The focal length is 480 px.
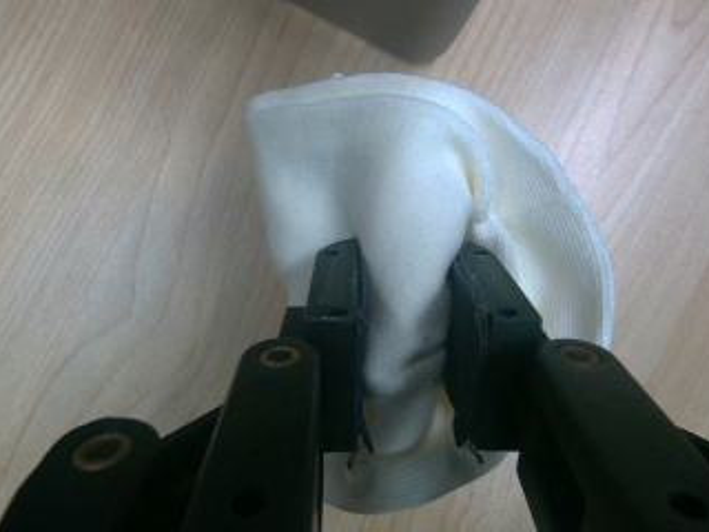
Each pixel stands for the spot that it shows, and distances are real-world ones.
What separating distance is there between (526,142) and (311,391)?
6.6 cm

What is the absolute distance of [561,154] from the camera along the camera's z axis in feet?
0.53

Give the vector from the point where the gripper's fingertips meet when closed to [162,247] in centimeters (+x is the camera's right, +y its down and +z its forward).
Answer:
(-7.3, -1.4, 4.4)

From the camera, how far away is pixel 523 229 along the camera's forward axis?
0.11 meters

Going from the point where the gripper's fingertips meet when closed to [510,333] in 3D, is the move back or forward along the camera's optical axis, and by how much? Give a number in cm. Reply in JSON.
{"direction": "back", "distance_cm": 3.7}

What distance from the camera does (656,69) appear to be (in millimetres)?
160

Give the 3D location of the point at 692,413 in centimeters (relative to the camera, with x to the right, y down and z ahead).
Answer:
(11.4, 5.0, 16.1)

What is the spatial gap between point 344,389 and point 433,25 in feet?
0.40

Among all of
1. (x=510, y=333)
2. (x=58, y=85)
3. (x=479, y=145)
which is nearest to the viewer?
(x=510, y=333)

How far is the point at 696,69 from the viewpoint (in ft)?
0.53

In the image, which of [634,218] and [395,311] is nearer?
[395,311]

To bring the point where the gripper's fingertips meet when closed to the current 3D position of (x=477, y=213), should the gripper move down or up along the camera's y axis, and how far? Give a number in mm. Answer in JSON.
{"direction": "up", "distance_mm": 19}

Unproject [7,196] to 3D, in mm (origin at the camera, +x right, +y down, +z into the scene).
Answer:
(-114, -23, 157)

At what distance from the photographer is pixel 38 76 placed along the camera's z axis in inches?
6.19

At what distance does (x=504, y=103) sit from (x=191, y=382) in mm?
138

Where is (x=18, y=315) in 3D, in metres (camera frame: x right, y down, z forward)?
(-0.110, 0.016, 0.157)

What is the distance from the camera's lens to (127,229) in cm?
15.7

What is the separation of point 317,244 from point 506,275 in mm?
44

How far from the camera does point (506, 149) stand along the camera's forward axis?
0.10 metres

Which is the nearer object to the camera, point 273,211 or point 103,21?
point 273,211

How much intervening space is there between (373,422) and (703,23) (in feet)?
0.57

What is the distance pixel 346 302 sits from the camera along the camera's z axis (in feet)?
0.27

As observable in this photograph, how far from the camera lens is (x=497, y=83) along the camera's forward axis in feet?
0.52

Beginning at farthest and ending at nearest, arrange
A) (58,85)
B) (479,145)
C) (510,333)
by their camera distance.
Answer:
1. (58,85)
2. (479,145)
3. (510,333)

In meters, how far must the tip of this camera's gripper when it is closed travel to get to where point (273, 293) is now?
0.06

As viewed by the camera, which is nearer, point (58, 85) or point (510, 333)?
point (510, 333)

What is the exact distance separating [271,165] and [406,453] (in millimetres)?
69
